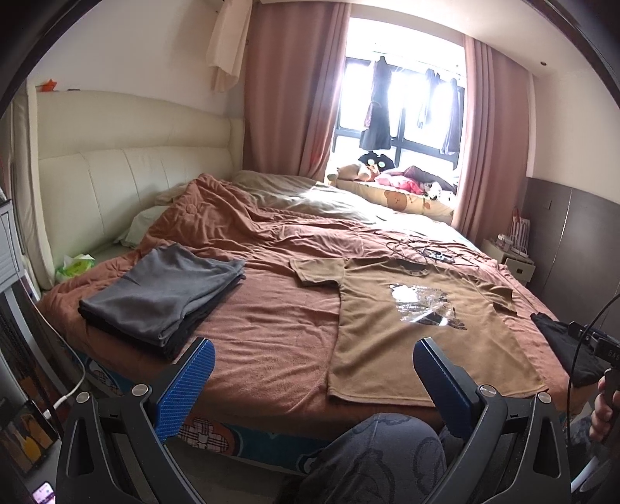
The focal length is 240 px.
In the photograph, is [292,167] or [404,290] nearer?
[404,290]

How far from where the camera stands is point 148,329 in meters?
0.305

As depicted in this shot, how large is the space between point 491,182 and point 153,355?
7.472ft

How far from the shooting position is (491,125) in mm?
1238

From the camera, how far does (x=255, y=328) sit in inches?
18.37

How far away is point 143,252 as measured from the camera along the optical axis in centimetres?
65.6

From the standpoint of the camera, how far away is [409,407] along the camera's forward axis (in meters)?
0.302

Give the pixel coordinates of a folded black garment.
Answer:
(562, 341)

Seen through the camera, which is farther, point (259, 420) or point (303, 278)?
point (303, 278)

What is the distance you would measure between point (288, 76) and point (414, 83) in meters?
1.276

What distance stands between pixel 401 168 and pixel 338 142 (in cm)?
76.6

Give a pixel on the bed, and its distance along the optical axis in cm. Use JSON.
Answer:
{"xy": [271, 330], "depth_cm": 46.9}

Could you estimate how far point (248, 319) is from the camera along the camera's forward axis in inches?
19.31

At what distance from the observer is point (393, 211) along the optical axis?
1773 mm

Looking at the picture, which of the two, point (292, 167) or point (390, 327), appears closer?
point (390, 327)

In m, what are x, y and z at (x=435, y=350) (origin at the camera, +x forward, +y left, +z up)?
(0.094, -0.057, -0.037)

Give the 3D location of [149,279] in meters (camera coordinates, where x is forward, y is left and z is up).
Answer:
(0.474, 0.384, -0.024)

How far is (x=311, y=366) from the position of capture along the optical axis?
38.4 centimetres

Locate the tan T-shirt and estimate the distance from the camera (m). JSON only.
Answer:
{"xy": [381, 342], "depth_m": 0.447}

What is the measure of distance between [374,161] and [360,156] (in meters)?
0.153
